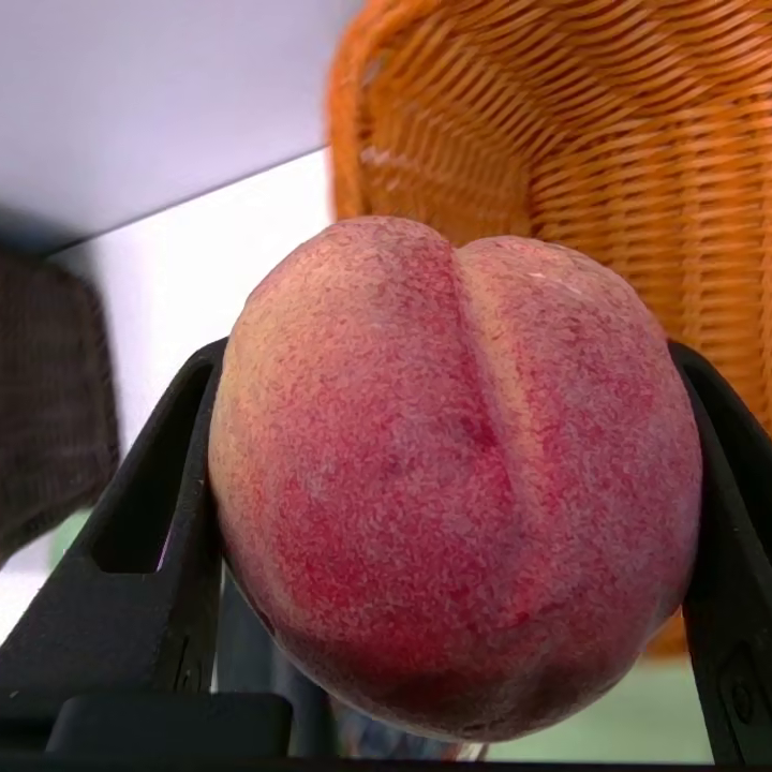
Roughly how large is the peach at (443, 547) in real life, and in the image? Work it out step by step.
Physical size ≈ 6.2 cm
Opposite edges: (415, 731), (491, 238)
Apparent size = √((491 − 415)² + (731 − 238)²) = 499 px
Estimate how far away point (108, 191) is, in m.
0.366
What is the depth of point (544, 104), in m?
0.251
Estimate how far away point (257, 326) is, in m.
0.087
